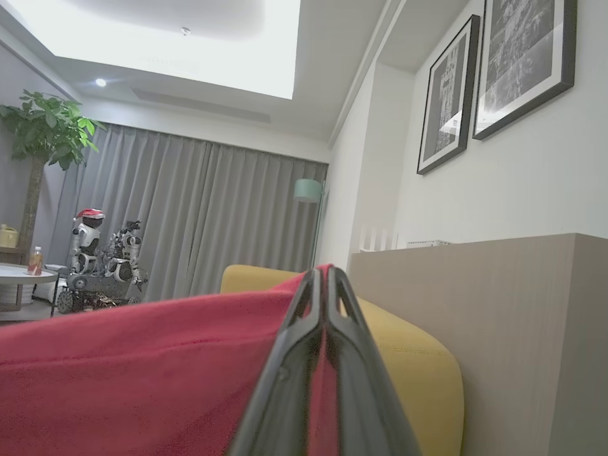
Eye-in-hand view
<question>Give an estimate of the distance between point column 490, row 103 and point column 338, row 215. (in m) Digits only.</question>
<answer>1.50</answer>
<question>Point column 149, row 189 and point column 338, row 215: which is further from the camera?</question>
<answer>point column 149, row 189</answer>
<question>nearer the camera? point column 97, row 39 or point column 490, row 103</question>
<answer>point column 490, row 103</answer>
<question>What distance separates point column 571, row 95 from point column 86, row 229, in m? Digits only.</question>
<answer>3.94</answer>
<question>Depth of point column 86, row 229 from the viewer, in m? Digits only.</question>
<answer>3.36</answer>
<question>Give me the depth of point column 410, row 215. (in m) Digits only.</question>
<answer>1.75</answer>
